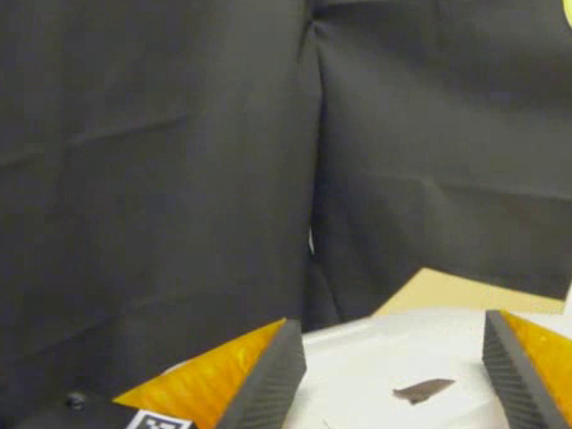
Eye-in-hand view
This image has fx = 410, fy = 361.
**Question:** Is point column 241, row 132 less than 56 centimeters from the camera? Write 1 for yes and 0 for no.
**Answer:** 0

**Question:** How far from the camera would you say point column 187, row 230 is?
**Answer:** From the viewpoint of this photo, point column 187, row 230 is 86.4 centimeters away.

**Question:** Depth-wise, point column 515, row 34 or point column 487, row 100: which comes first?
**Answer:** Comparing point column 515, row 34 and point column 487, row 100, the smaller distance from the camera belongs to point column 515, row 34.

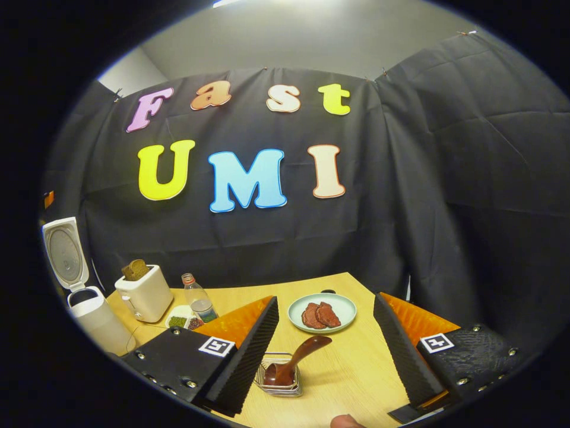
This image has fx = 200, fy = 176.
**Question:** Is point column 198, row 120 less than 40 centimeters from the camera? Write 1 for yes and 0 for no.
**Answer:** 0

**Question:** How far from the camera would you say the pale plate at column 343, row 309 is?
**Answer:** From the viewpoint of this photo, the pale plate at column 343, row 309 is 49.3 centimeters away.

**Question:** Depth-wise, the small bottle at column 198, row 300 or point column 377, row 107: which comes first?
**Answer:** Comparing the small bottle at column 198, row 300 and point column 377, row 107, the smaller distance from the camera belongs to the small bottle at column 198, row 300.

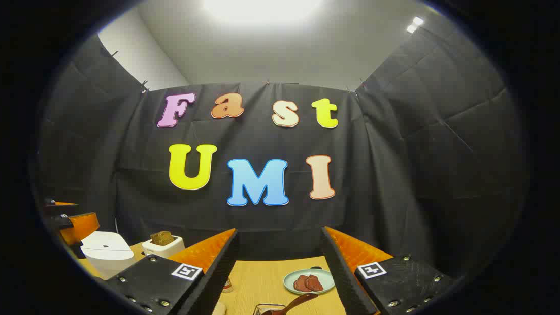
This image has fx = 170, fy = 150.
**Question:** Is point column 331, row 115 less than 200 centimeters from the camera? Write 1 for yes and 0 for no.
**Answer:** 1

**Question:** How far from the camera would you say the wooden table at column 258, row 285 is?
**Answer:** From the viewpoint of this photo, the wooden table at column 258, row 285 is 45.1 centimeters away.

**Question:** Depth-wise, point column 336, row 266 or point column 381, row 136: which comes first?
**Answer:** Comparing point column 336, row 266 and point column 381, row 136, the smaller distance from the camera belongs to point column 336, row 266.

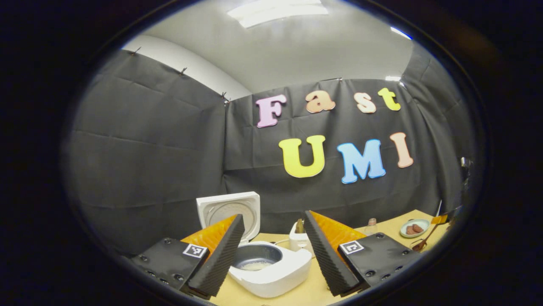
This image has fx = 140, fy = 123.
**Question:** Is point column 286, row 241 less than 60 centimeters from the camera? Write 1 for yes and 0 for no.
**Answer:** 0

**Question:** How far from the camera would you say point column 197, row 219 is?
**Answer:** From the viewpoint of this photo, point column 197, row 219 is 81.3 centimeters away.

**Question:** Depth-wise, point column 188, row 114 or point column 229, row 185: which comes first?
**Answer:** Comparing point column 188, row 114 and point column 229, row 185, the smaller distance from the camera belongs to point column 188, row 114.

